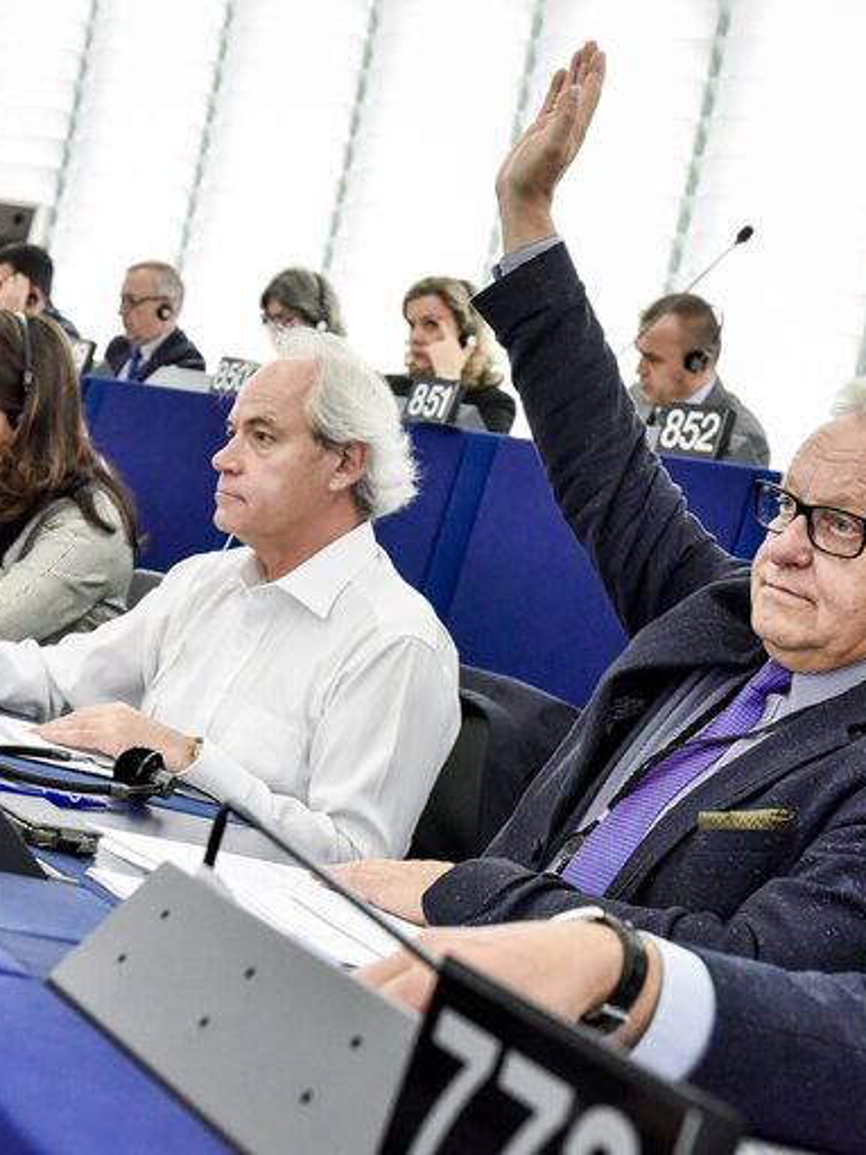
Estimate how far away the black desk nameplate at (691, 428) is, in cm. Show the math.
Edge pixels: (647, 424), (732, 434)
Real size across the line of sight ≈ 15.5 cm
Size in pixels = √((732 - 647)² + (434 - 424)²) = 86 px
Focal length ≈ 1600 px
Depth = focal length · real size / size in pixels = 1600 · 15.5 / 86 = 288.4 cm
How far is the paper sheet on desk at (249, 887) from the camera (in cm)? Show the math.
Edge pixels: (102, 850), (397, 941)
Real size across the line of sight ≈ 22.0 cm
Size in pixels = √((397 - 102)² + (941 - 850)²) = 309 px
Depth = focal length · real size / size in pixels = 1600 · 22.0 / 309 = 113.9 cm
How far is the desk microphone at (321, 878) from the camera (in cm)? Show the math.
Edge pixels: (203, 855), (439, 964)
Real size across the line of sight ≈ 10.7 cm
Size in pixels = √((439 - 203)² + (964 - 855)²) = 260 px
Depth = focal length · real size / size in pixels = 1600 · 10.7 / 260 = 65.8 cm
